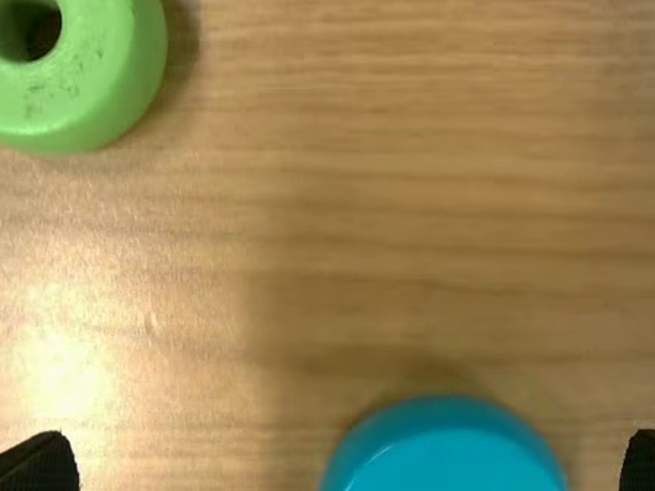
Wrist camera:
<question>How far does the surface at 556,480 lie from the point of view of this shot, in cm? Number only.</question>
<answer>12.9</answer>
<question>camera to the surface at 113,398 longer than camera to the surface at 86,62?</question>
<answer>Yes</answer>
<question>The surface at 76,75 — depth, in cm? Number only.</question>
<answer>12.1</answer>
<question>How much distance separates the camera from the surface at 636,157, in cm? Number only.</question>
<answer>14.1</answer>
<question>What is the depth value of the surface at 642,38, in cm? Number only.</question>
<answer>13.9</answer>
